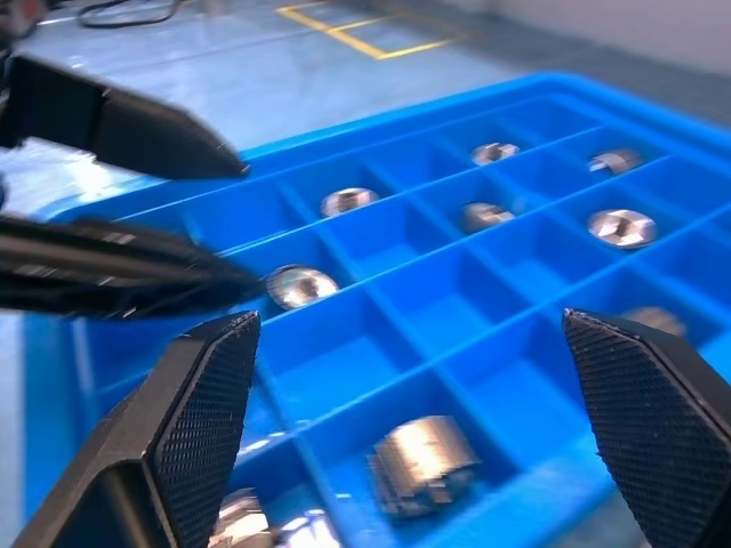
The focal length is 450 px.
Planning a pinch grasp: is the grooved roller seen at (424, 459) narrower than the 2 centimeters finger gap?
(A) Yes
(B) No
B

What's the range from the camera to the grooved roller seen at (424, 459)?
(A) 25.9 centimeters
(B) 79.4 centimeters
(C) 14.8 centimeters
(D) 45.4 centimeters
C

